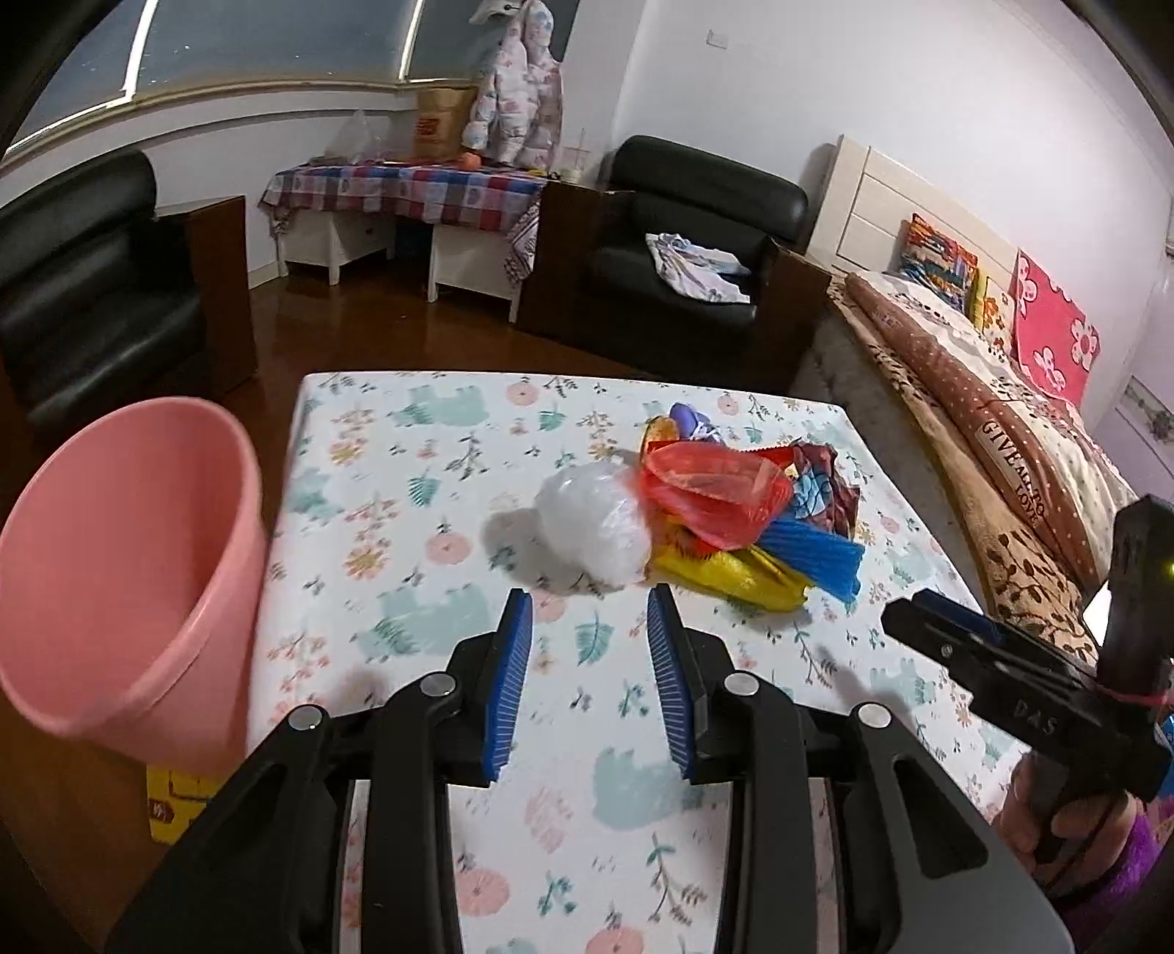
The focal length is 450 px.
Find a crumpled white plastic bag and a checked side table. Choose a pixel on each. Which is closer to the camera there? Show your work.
Crumpled white plastic bag: pixel (595, 530), depth ~ 20.5 cm
Checked side table: pixel (412, 191), depth ~ 123.4 cm
Comparison: 20.5 < 123.4
Closer to the camera: crumpled white plastic bag
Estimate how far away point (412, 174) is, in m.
1.19
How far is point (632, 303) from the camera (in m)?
1.26
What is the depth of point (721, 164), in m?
1.40
